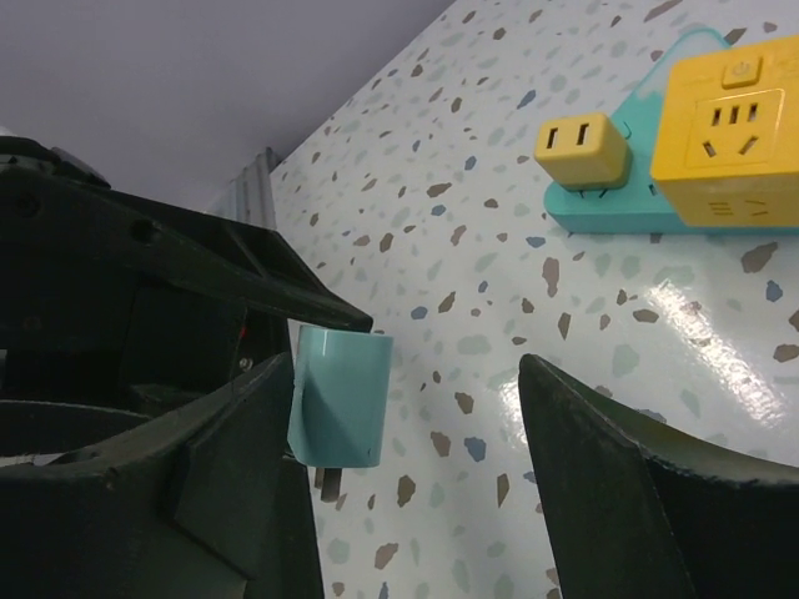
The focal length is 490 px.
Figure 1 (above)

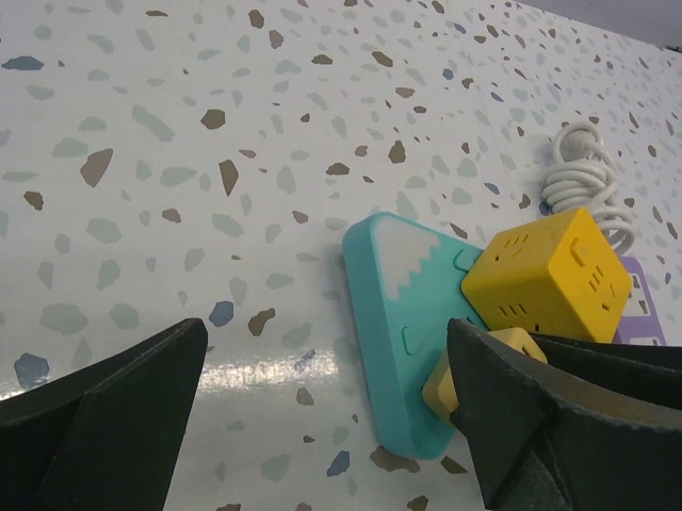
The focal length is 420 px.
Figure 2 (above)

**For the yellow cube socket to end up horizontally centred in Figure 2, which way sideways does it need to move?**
left

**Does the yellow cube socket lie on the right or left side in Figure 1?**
right

